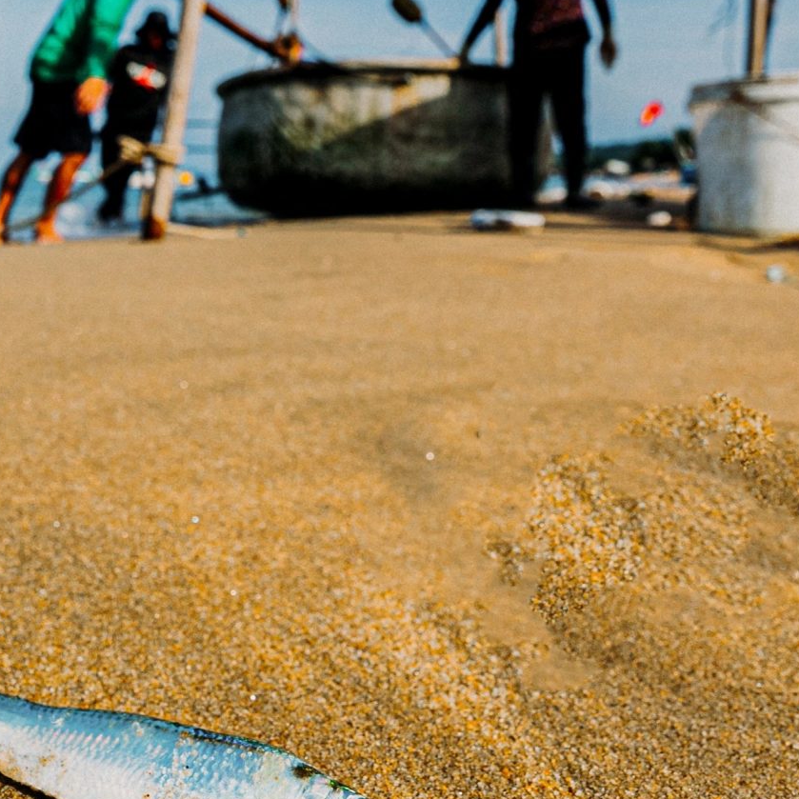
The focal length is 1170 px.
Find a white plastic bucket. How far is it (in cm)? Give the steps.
Pixel: (769, 152)
Opposite edges: (745, 235), (794, 69)
Size in pixels = sqrt((794 - 745)**2 + (235 - 69)**2) = 173 px
Actual size ~ 39.0 cm
Depth = focal length * actual size / size in pixels = 1170 * 39.0 / 173 = 263.8 cm
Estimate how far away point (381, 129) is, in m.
3.605
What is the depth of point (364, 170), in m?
3.637
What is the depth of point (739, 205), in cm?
268.8
